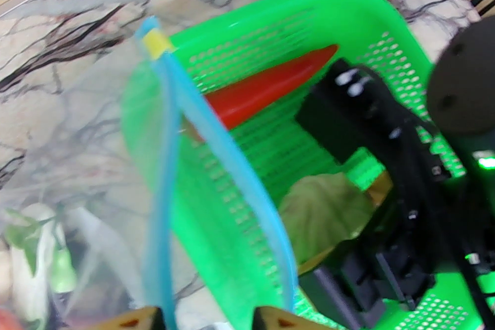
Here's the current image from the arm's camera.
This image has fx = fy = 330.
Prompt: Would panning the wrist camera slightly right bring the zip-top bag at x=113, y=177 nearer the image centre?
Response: No.

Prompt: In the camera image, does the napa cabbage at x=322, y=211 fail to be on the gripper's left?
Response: Yes.

